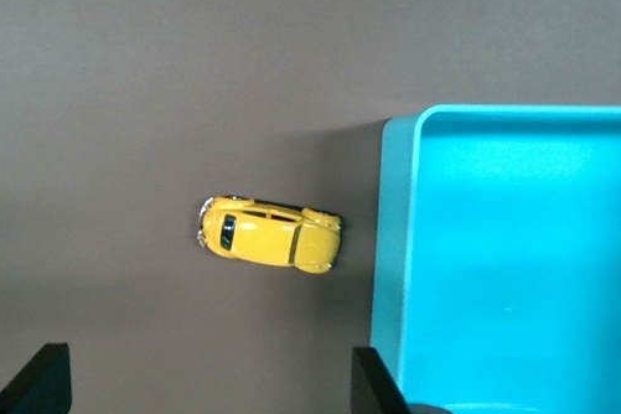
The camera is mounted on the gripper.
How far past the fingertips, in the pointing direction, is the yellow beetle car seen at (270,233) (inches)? roughly 7.4in
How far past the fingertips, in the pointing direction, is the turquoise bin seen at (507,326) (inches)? roughly 8.7in
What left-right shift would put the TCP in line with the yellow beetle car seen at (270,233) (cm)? right: 3.0cm
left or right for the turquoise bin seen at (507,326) right
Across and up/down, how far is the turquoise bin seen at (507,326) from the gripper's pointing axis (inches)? right: 9.0in, down: 3.4in
